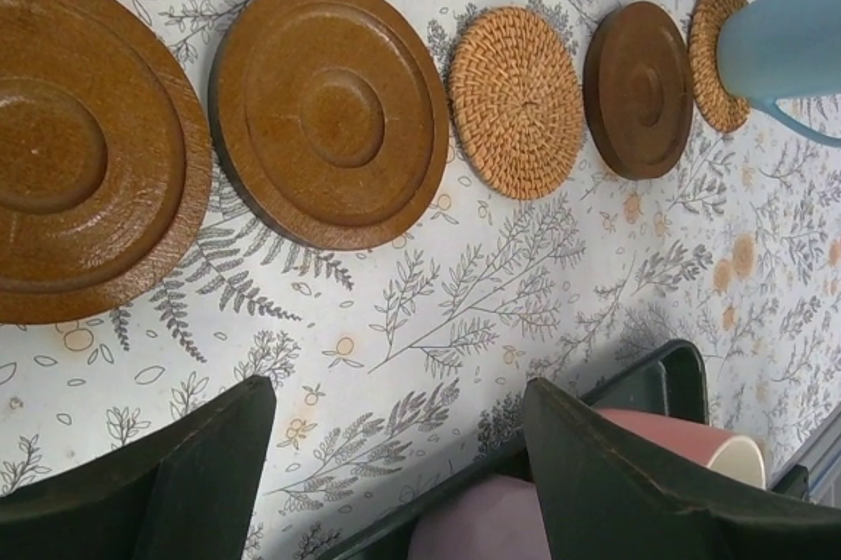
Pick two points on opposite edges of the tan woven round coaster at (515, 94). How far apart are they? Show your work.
Real size ≈ 9.8 cm
Edges: (498, 8), (536, 198)
Size in the image = sqrt((536 - 498)^2 + (198 - 8)^2) = 194 px
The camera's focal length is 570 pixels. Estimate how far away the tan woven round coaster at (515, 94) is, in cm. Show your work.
Distance = focal length * real size / size in the image = 570 * 9.8 / 194 = 28.8 cm
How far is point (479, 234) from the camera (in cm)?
29.9
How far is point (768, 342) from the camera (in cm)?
53.5
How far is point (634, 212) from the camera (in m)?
0.381
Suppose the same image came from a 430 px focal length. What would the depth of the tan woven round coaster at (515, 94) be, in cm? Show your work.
Distance = focal length * real size / size in the image = 430 * 9.8 / 194 = 21.7 cm
